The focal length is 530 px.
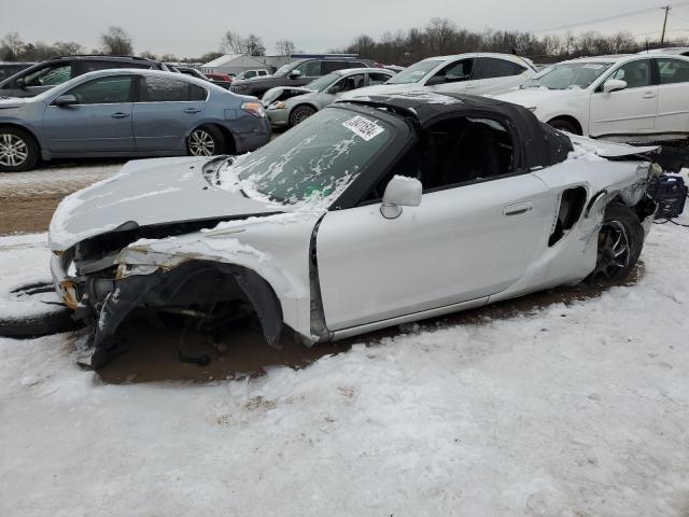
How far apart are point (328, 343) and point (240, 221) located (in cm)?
95

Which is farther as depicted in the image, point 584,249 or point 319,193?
point 584,249

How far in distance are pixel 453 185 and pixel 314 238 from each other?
0.96 metres

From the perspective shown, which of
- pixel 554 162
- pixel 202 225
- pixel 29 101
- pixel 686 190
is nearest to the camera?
pixel 202 225

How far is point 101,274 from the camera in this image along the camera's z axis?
9.18 feet

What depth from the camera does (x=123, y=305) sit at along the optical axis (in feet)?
8.74

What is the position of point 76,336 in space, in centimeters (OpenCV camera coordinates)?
(-165, 48, 328)

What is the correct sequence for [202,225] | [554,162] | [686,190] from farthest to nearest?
[686,190], [554,162], [202,225]

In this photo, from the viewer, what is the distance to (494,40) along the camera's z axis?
75250 millimetres

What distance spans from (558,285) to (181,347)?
254 cm

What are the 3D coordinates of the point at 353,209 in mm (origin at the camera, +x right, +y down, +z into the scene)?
(50, -265, 2889)

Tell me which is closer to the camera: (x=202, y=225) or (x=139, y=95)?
(x=202, y=225)

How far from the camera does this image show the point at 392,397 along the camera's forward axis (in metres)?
2.70

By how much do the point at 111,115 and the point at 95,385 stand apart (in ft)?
19.8

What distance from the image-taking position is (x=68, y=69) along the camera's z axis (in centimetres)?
917

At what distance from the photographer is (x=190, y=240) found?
2.67 m

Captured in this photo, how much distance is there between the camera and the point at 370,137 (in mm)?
3201

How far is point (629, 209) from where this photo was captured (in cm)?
388

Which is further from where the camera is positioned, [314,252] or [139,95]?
[139,95]

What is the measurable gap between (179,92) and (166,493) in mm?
7223

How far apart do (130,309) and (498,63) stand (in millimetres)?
10014

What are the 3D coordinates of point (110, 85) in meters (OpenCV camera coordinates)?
(-3.47, -2.56, 7.91)

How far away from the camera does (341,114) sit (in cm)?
370
